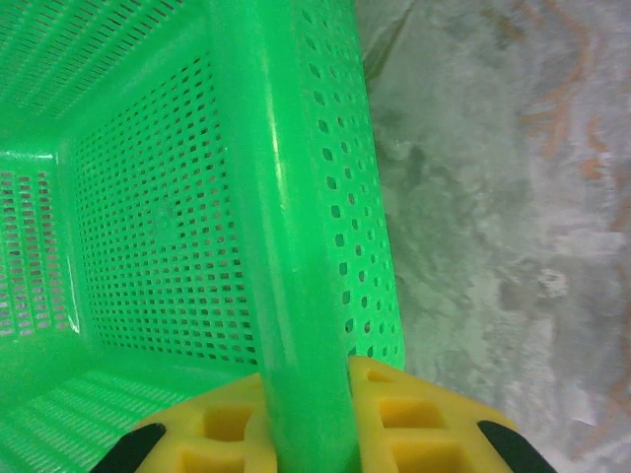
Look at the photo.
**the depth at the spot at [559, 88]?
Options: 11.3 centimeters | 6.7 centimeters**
11.3 centimeters

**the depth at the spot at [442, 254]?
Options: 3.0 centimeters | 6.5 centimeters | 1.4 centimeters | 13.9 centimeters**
13.9 centimeters

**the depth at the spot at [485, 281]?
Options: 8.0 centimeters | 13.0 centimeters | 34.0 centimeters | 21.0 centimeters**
13.0 centimeters

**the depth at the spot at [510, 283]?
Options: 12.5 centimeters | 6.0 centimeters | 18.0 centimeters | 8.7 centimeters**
12.5 centimeters

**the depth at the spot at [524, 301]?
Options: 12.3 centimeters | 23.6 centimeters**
12.3 centimeters

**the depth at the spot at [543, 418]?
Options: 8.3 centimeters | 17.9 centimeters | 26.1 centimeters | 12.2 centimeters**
12.2 centimeters

